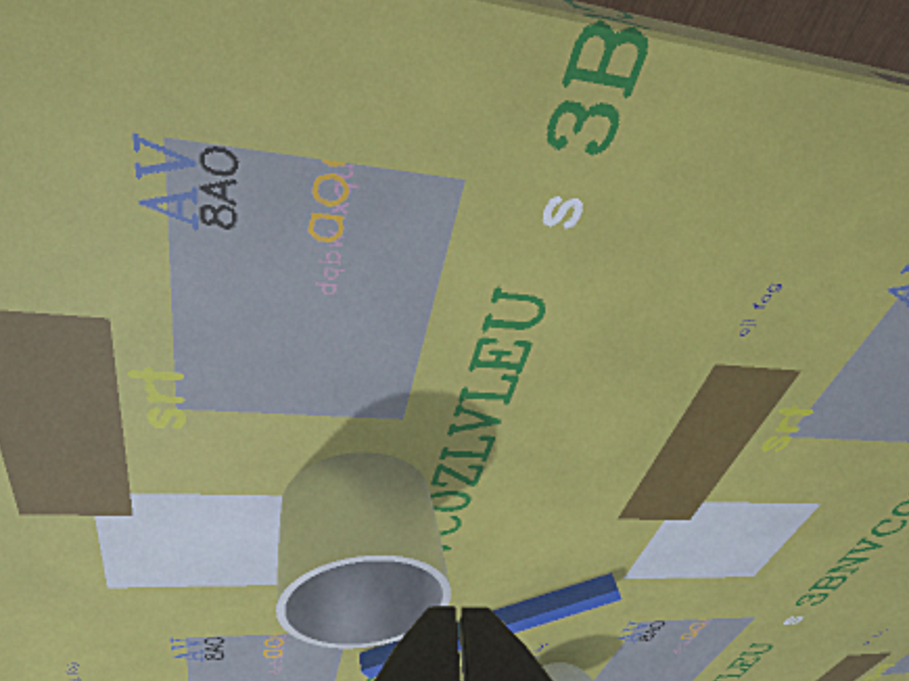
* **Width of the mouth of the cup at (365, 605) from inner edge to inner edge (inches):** 3.2
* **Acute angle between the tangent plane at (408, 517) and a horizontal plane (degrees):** 89
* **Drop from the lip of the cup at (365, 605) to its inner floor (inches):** 2.3
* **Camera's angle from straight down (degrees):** 40
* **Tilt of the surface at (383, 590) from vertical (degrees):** 1
